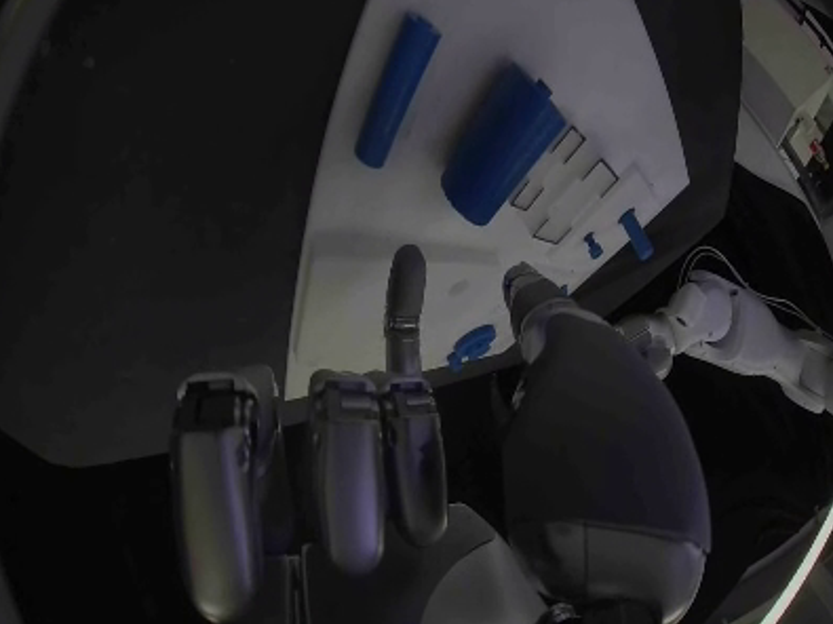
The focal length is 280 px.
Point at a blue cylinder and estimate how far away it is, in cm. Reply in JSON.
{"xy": [517, 121], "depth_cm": 10.0}
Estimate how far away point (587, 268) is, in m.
0.346
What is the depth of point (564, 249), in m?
0.268
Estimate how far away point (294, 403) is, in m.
0.312
